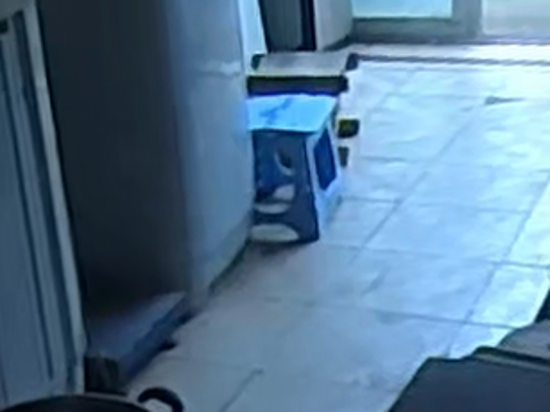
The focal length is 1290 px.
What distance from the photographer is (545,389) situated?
0.704 meters

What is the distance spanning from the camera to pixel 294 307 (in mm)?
2752

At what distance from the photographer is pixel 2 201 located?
6.275 ft

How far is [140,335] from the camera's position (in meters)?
2.341

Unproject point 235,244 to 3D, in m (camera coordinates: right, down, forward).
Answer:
(-0.090, 0.087, 2.930)

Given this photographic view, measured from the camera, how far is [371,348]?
254.6 cm

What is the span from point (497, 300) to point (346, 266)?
364mm

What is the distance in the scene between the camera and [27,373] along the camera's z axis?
1993 mm

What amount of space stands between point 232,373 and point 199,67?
2.313 feet

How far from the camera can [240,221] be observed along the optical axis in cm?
292.0

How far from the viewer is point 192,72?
8.912 ft

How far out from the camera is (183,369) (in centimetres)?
238.9

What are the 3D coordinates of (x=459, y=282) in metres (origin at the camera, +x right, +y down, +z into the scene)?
(0.396, 0.166, 2.914)

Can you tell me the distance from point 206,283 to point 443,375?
6.386 feet

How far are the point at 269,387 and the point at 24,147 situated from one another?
681 mm

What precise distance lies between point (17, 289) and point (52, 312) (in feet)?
0.434

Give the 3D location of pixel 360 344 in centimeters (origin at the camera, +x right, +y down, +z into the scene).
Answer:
(16.4, 27.1, 257.6)
